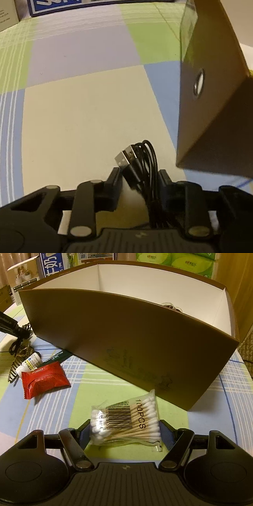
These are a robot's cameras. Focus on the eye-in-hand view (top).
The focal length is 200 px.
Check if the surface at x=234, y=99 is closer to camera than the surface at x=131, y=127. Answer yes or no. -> yes
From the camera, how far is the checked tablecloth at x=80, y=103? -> 20.9 centimeters
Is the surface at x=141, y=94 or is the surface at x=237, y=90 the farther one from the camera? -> the surface at x=141, y=94
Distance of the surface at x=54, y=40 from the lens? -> 26.1 centimeters
